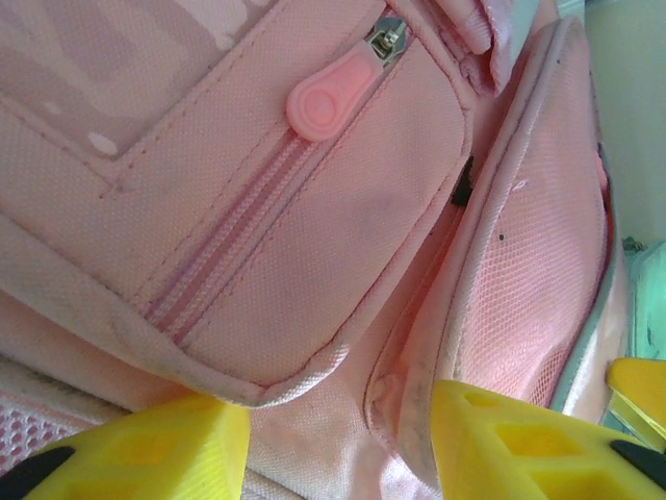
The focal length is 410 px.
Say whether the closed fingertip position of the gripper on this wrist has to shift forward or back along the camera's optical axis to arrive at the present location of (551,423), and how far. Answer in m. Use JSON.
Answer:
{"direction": "back", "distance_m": 0.024}

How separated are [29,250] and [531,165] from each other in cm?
13.1

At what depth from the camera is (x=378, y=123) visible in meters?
0.098

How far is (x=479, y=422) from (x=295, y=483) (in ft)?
0.178

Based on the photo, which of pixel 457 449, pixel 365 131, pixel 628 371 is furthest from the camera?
pixel 628 371

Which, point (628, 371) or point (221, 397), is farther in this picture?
point (628, 371)

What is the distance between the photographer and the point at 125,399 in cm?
7.6

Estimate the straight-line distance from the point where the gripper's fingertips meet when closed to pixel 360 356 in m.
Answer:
0.020

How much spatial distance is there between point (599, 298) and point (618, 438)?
0.414ft

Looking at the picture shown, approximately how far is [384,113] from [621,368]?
184mm

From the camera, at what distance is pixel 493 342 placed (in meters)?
0.119

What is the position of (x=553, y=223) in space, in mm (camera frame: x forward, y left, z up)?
(140, -75, 9)

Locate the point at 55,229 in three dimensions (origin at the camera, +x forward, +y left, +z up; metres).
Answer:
(0.062, 0.043, 0.003)

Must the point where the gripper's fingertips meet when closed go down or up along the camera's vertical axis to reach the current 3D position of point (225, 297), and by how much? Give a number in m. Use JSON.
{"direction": "up", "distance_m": 0.026}

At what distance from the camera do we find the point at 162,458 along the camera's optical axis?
0.062 metres

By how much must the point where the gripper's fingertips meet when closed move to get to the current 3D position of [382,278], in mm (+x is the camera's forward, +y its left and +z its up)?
(4, -10, 28)

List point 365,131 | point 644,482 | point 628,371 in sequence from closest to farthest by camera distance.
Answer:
point 644,482 → point 365,131 → point 628,371

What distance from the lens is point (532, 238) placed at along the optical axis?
13.1 cm

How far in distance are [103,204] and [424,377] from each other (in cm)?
8.0

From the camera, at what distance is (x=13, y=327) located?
6.6 cm

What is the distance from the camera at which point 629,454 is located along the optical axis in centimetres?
6.0

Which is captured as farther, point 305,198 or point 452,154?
point 452,154

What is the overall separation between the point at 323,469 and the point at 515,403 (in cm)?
5.3

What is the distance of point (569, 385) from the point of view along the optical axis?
0.155 m

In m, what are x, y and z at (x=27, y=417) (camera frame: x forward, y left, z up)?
(0.071, 0.054, -0.030)

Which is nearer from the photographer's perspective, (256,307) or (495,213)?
(256,307)

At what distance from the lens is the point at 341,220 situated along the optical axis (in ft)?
0.303
